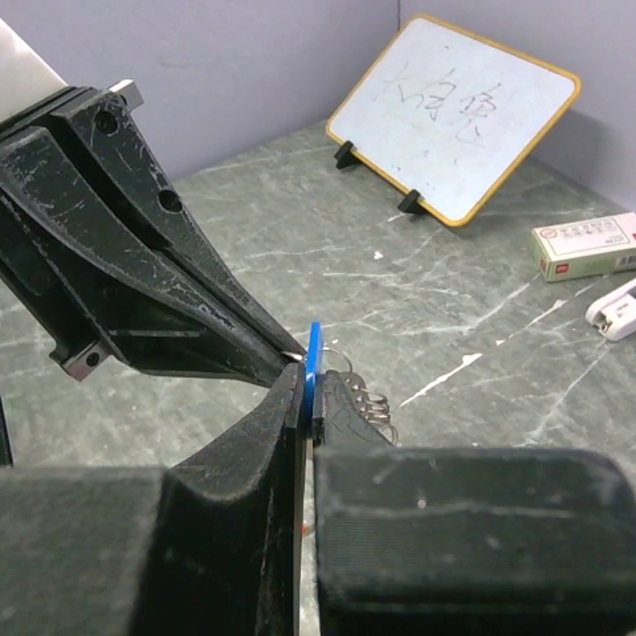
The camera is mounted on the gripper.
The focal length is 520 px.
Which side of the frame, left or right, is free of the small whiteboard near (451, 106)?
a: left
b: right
a
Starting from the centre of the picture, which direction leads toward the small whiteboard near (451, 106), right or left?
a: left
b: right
b
